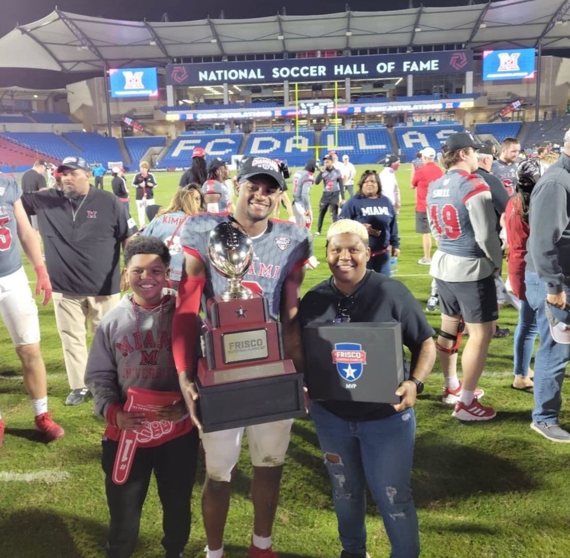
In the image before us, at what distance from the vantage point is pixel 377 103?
49709 millimetres

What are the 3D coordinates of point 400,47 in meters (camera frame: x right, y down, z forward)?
(11.92, -23.82, 53.99)

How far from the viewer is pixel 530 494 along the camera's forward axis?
316 cm

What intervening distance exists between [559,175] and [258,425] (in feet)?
7.67

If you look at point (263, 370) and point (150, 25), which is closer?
point (263, 370)

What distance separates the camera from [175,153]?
47.3 meters

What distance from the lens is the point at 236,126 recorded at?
53721mm

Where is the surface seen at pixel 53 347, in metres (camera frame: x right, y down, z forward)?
(-2.62, 0.78, 5.93)

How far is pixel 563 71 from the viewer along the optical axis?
5278 centimetres

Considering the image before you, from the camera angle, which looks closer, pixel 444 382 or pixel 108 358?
pixel 108 358

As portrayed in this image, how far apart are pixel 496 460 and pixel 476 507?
56 centimetres

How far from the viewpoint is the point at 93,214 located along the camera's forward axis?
4189 mm

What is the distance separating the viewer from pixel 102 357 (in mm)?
2324

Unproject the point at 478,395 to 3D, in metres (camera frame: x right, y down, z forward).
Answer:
(1.58, 0.95, 4.33)

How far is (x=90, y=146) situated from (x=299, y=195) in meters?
44.2

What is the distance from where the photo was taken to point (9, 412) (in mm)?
4364

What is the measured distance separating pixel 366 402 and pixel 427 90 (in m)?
56.7

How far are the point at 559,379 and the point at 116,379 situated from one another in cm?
294

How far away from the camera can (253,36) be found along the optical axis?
4870 centimetres

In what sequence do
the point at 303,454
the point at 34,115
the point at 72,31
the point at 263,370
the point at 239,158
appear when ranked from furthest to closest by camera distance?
the point at 34,115
the point at 72,31
the point at 239,158
the point at 303,454
the point at 263,370

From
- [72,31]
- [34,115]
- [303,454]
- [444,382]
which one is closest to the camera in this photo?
[303,454]

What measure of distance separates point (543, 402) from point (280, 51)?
53309 millimetres

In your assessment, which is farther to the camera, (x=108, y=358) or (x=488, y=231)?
(x=488, y=231)
